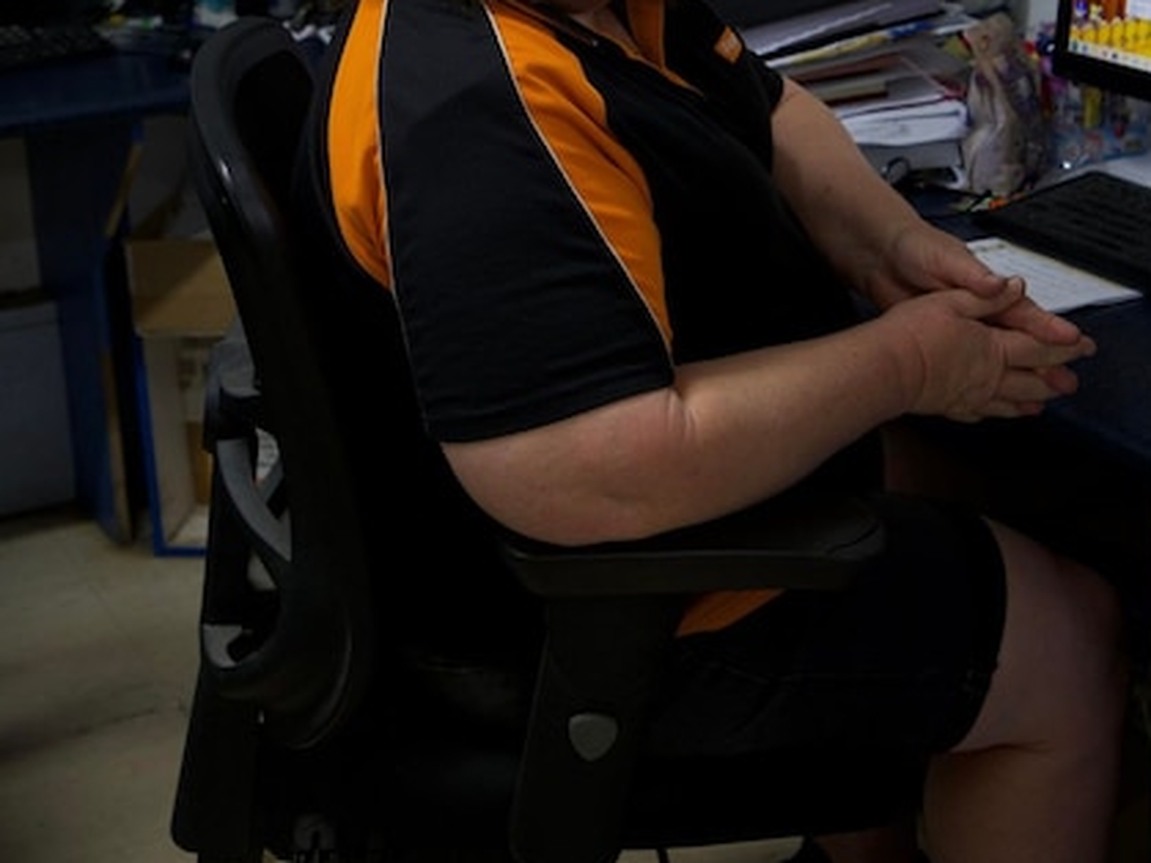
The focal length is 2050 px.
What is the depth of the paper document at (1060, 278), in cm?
188.3
